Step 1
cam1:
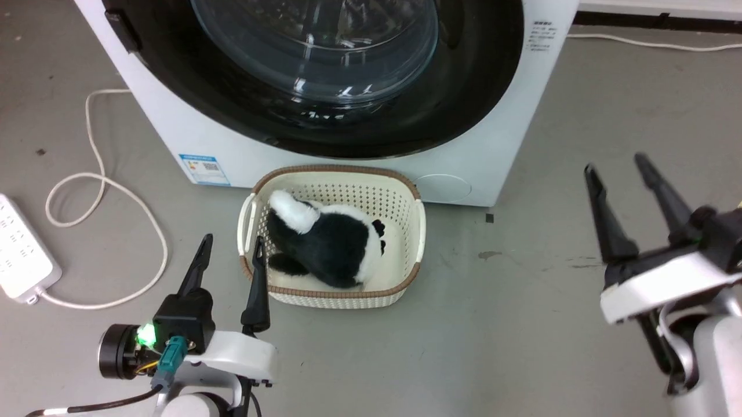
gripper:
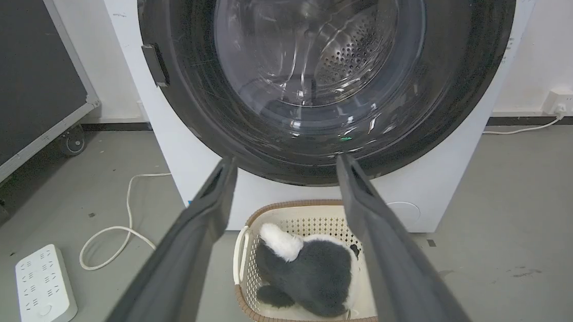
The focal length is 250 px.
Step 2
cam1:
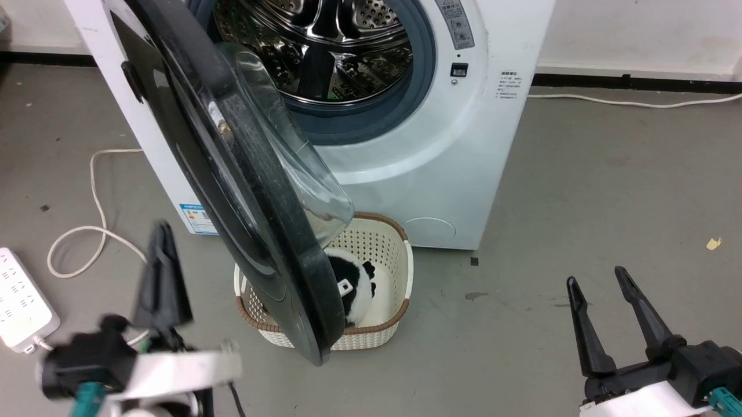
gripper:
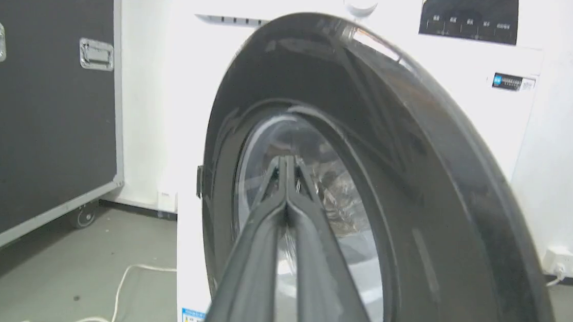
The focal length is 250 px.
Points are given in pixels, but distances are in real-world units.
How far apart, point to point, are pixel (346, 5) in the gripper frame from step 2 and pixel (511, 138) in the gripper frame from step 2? approximately 34.8 centimetres
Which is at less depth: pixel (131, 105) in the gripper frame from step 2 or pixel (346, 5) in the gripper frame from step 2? pixel (346, 5) in the gripper frame from step 2
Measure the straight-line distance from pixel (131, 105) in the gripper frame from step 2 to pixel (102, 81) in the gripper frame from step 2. approximately 14.7 centimetres
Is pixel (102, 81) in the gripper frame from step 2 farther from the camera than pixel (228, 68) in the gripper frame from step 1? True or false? true
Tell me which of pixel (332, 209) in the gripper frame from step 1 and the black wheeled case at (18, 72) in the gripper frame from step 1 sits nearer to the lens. pixel (332, 209) in the gripper frame from step 1
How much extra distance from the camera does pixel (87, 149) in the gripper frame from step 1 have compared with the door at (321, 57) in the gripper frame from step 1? approximately 66.9 centimetres
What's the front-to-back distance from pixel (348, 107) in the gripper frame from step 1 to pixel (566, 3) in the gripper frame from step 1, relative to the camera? approximately 25.5 centimetres
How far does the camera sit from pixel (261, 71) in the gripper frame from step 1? approximately 41.7 centimetres
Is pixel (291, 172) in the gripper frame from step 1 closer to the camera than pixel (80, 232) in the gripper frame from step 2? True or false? true
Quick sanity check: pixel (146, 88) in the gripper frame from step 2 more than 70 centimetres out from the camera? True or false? true
